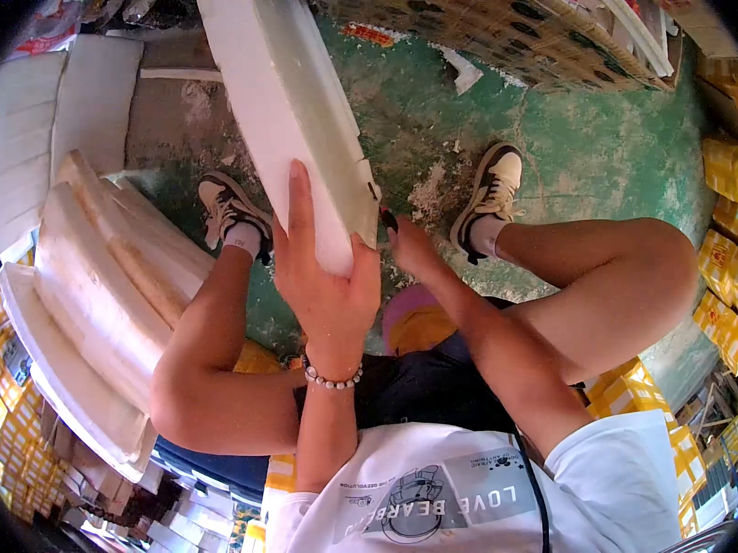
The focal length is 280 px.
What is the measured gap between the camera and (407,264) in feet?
1.565

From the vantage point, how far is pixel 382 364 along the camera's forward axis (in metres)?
0.472

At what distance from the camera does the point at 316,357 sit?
0.279 meters

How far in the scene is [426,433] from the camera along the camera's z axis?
1.076 feet

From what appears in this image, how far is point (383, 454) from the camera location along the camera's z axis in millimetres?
319

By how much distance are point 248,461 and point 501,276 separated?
1.049 metres

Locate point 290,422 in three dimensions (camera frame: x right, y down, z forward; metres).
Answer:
(-0.118, 0.218, 0.371)

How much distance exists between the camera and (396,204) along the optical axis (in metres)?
0.650

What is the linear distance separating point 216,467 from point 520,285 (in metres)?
1.329

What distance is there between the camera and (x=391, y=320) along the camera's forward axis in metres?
0.759

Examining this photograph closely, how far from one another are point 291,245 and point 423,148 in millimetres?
479

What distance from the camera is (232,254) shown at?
1.711ft

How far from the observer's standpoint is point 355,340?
25.5cm

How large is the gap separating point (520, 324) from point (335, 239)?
26.8 cm

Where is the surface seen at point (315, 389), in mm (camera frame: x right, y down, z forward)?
(-58, 122, 287)

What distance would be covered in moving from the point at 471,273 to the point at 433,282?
33.4 centimetres

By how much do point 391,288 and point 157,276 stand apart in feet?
1.888

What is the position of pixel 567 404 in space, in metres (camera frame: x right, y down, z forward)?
(0.216, 0.140, 0.230)
